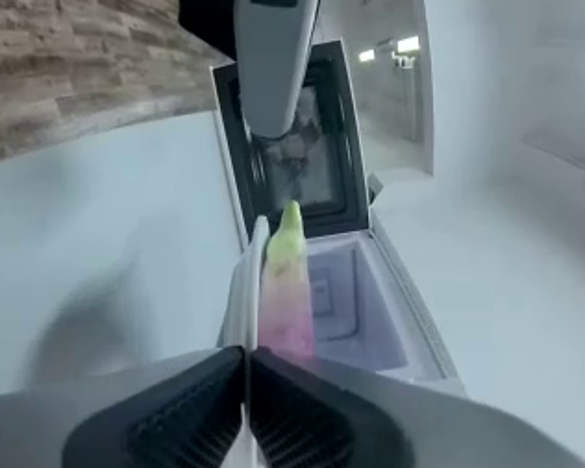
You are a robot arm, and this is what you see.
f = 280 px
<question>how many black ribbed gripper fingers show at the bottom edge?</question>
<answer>two</answer>
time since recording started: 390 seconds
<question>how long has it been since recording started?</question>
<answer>390 seconds</answer>
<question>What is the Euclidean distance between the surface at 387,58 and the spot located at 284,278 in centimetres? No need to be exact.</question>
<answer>533 cm.</answer>
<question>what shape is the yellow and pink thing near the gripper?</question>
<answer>it's long and narrows to a tip at the top.</answer>
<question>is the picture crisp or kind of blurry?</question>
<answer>kind of blurry</answer>
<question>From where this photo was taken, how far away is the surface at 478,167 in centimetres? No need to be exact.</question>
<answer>264 cm.</answer>
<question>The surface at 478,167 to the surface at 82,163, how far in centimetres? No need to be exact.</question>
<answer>330 cm.</answer>
